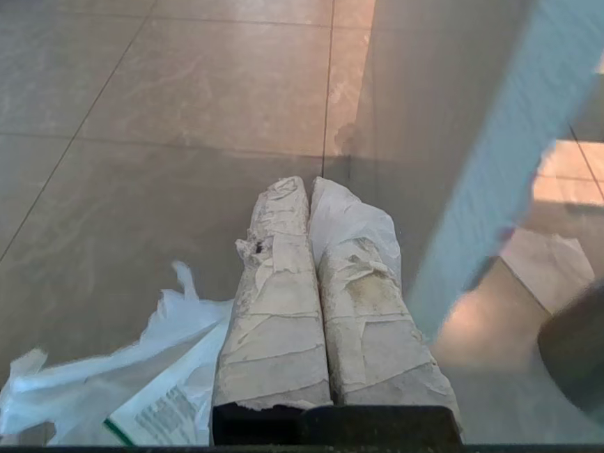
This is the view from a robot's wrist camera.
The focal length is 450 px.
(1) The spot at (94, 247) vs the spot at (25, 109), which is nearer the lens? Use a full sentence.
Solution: The spot at (94, 247) and the spot at (25, 109) differ in depth, and the closer of them is the spot at (94, 247).
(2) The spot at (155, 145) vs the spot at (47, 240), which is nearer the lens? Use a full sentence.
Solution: The spot at (155, 145) and the spot at (47, 240) differ in depth, and the closer of them is the spot at (47, 240).
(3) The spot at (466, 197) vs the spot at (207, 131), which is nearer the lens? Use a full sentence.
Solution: The spot at (466, 197) and the spot at (207, 131) differ in depth, and the closer of them is the spot at (466, 197).
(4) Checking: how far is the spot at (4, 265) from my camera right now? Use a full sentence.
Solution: The estimated depth of the spot at (4, 265) from the camera is 850 millimeters.
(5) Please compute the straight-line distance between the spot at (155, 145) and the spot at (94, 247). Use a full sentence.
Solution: The estimated distance from the spot at (94, 247) to the spot at (155, 145) is 320 millimeters.
